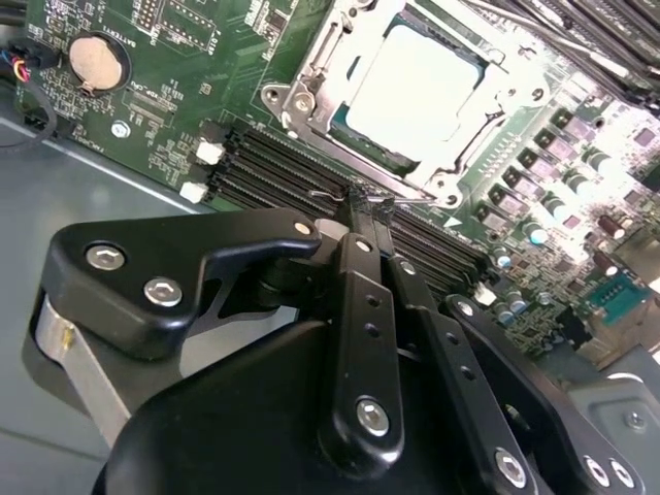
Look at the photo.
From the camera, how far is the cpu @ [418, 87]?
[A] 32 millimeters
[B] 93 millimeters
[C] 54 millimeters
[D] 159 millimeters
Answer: D
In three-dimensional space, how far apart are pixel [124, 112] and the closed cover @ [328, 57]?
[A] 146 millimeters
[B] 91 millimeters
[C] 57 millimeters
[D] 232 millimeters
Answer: B
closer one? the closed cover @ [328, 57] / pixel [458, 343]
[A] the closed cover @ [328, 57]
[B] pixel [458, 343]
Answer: B
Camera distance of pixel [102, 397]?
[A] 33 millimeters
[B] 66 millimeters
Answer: B
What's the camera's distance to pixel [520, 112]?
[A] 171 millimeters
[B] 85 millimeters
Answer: A
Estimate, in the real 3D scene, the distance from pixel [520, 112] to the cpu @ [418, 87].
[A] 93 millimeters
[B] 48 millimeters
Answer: B
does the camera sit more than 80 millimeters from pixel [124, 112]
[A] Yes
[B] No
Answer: A
